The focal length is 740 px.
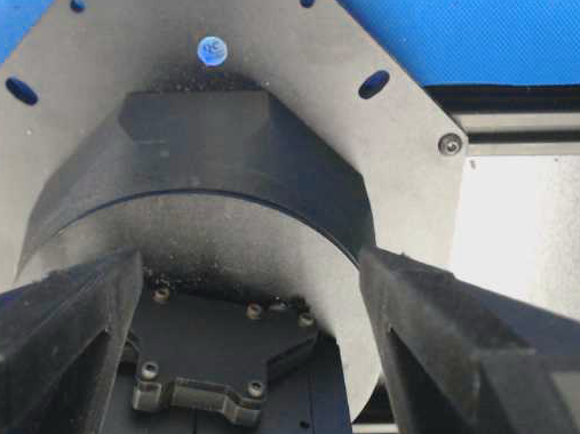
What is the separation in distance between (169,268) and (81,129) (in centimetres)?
7.8

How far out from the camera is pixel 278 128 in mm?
245

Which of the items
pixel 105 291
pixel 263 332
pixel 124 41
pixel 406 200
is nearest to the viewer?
pixel 105 291

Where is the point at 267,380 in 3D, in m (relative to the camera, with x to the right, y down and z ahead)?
(-0.006, 0.044, 0.197)

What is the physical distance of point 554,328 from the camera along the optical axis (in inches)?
3.96

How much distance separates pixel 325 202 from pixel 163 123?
59 mm

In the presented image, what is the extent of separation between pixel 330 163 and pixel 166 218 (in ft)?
0.239

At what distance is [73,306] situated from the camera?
0.381ft

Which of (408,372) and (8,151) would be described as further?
(8,151)

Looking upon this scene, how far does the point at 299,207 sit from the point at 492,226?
0.434 ft

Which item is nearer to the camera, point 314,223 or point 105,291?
point 105,291

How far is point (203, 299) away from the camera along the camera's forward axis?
211 millimetres

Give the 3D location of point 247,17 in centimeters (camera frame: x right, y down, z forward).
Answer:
(-1.4, -6.6, 24.6)

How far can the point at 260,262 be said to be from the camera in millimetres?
213

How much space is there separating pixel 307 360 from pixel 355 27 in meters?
0.112

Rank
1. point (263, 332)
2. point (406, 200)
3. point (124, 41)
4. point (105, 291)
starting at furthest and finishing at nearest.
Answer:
point (406, 200) > point (124, 41) > point (263, 332) > point (105, 291)

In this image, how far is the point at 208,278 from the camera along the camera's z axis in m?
0.214

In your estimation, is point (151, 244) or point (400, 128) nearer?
point (151, 244)

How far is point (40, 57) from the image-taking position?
24.8cm

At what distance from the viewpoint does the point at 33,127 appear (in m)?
0.259

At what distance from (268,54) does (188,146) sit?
51 mm

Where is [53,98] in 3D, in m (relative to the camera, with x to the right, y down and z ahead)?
(-0.082, -0.041, 0.255)

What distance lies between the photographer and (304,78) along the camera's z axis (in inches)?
10.20
